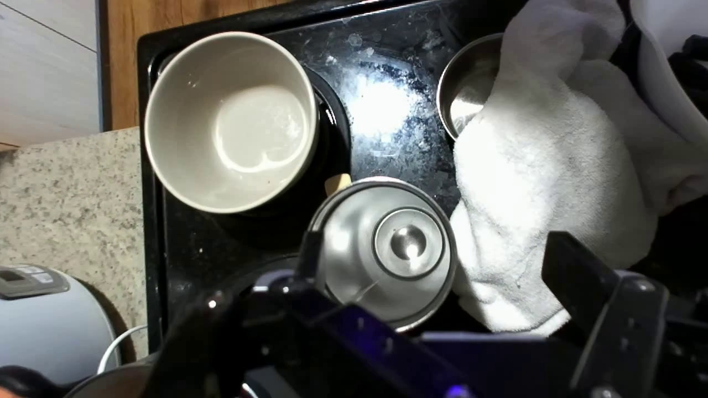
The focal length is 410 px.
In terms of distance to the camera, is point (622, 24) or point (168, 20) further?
point (168, 20)

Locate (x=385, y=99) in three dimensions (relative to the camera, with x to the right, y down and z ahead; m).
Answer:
(0.028, -0.100, 0.404)

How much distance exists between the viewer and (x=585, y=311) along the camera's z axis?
132mm

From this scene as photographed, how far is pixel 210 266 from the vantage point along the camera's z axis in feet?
1.370

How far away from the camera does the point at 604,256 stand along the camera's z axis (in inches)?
11.82

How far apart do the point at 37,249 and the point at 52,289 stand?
13.0cm

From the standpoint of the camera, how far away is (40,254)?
1.691 ft

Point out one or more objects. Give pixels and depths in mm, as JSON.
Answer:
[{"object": "black tabletop", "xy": [404, 47], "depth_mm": 405}, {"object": "white towel", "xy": [541, 183], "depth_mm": 310}]

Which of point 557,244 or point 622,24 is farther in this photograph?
point 622,24

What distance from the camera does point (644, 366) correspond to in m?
0.078

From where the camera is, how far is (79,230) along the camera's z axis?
1.662 feet

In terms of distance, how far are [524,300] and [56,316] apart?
44.3 cm

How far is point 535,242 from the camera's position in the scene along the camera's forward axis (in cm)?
30.9

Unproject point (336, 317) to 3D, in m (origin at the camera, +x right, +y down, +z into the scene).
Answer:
(-0.005, 0.027, 0.094)

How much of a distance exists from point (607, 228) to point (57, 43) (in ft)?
5.246

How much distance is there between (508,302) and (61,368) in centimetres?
41.1

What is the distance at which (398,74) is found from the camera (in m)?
0.403

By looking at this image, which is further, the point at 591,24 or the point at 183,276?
the point at 183,276
